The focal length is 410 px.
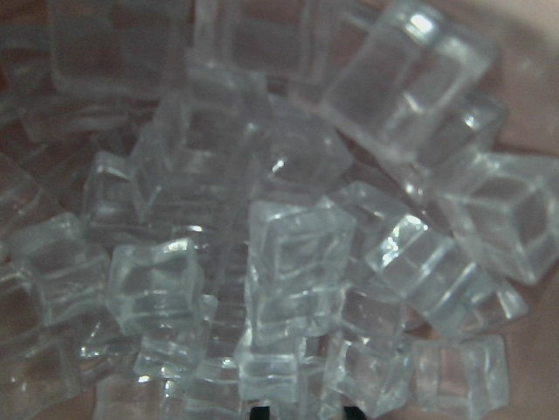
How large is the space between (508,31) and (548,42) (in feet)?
0.046

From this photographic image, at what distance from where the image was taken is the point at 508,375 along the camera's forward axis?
0.544ft

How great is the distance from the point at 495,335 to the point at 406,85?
0.333 ft

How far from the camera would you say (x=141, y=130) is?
0.417 feet

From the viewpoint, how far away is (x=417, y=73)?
126 mm

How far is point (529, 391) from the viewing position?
0.174m

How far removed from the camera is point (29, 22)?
0.119 m

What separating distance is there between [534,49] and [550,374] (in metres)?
0.133

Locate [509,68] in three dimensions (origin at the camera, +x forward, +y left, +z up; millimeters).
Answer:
(135, -76, 48)

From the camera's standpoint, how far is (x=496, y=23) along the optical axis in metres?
0.132

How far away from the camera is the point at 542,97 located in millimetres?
137

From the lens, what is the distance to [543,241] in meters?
0.135

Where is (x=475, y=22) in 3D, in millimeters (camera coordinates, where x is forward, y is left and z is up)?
(132, -64, 62)

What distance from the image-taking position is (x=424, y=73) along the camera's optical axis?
0.127 metres

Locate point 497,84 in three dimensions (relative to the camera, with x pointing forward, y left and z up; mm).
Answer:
(135, -73, 43)
